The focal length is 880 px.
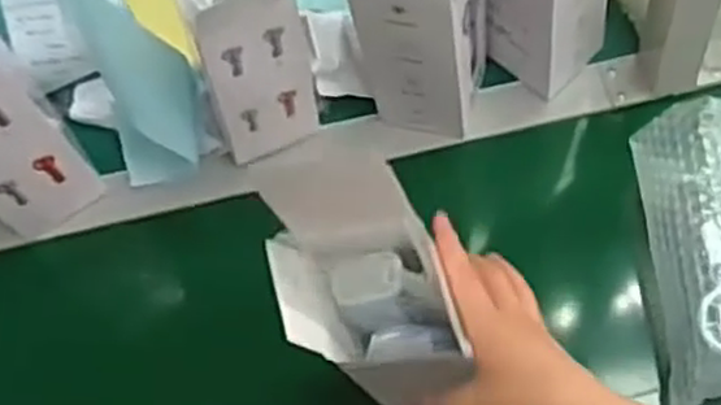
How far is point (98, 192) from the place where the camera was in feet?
2.374

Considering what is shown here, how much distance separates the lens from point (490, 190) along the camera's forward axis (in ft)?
2.670

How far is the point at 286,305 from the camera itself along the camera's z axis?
1.537 ft

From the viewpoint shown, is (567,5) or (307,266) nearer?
(307,266)

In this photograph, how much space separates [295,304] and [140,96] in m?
0.277

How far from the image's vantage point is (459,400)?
462mm

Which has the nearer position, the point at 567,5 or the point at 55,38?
the point at 567,5

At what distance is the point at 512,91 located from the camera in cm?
70.9

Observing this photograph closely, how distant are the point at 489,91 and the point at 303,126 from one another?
0.482 ft

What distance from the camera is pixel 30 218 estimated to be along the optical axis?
70.6 cm

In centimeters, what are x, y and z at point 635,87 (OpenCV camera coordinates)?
(22.3, -9.4, 70.2)

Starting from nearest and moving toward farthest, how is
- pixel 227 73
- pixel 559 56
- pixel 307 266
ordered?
pixel 307 266
pixel 227 73
pixel 559 56

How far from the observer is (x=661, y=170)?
0.604 meters

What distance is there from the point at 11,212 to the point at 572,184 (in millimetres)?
611

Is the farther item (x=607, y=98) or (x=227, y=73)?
(x=607, y=98)

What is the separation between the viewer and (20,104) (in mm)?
638

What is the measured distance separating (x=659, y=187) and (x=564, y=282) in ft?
1.667

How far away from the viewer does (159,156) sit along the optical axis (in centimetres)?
70.2

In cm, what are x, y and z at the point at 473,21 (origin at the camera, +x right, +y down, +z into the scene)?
(8.3, -12.8, 64.5)

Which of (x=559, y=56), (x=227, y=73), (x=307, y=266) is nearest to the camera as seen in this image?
(x=307, y=266)

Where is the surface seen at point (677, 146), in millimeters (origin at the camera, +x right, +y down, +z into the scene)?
(221, -41, 596)

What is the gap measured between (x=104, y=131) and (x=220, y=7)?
23.6 cm

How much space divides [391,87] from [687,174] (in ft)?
0.758
